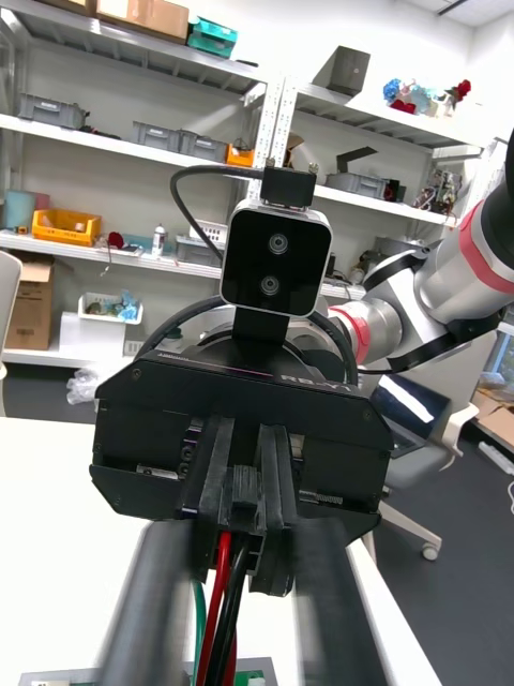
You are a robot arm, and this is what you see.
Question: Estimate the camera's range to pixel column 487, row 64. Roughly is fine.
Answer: I'd say 2.70 metres.

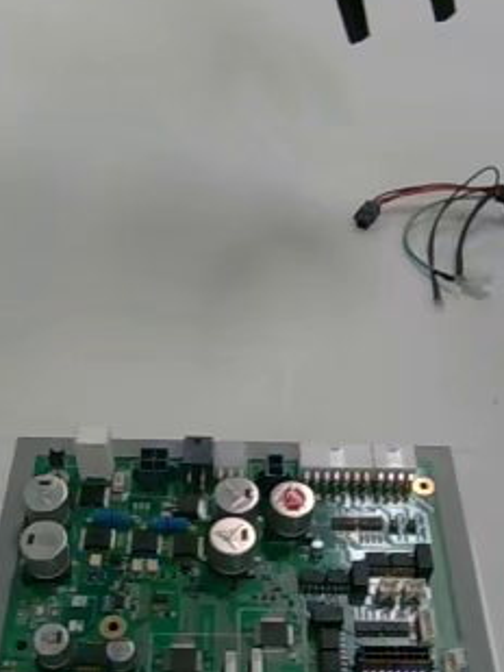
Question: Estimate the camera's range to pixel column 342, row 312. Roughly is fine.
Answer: I'd say 0.67 metres.

